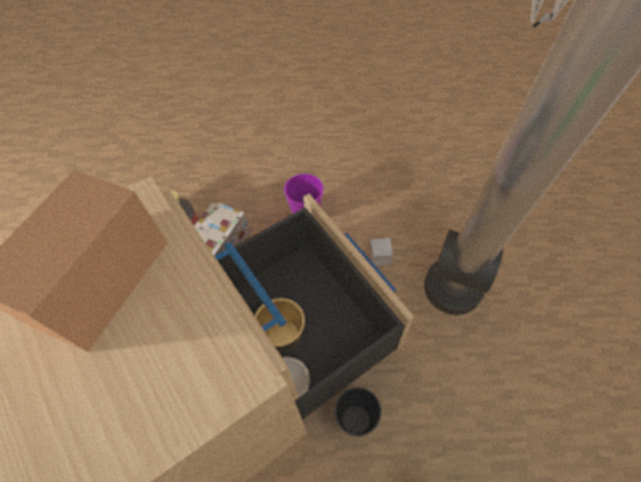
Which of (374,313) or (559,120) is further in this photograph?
(374,313)

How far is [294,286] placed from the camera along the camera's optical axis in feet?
2.83

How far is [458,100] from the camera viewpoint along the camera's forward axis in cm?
116.4

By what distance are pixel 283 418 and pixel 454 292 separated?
16.53 inches

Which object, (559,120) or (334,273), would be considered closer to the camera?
(559,120)

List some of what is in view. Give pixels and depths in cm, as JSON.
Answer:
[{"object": "box", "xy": [72, 260], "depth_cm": 40.9}, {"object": "cup", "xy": [358, 412], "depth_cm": 74.1}]

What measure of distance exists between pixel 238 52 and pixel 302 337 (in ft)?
2.95

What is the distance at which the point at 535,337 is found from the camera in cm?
80.2

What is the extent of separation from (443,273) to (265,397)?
1.404 ft

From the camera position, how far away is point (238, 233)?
902mm

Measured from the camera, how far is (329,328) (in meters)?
0.81

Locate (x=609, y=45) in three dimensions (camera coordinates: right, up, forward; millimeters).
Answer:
(206, 139, 292)

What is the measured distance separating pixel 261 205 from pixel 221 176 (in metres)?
0.13

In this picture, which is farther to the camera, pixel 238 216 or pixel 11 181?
pixel 11 181

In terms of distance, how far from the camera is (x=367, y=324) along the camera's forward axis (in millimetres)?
814

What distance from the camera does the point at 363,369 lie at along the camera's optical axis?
2.417 ft

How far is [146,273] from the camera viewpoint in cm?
51.3

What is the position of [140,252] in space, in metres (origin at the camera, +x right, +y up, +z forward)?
(-0.198, -0.013, 0.491)
